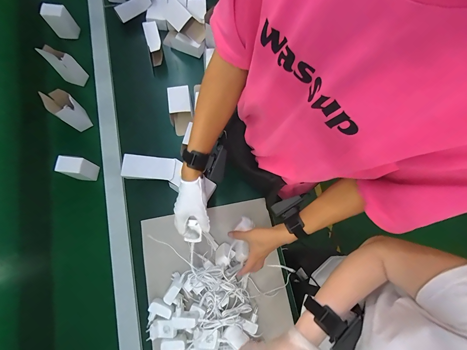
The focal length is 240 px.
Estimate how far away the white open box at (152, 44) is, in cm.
77.3
